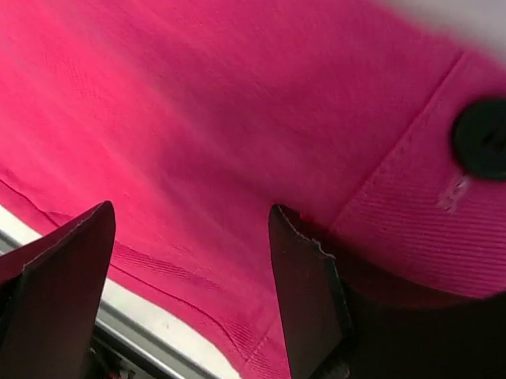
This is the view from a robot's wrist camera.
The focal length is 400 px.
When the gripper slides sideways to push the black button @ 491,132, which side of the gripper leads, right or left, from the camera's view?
Right
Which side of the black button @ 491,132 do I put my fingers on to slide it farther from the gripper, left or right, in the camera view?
Left
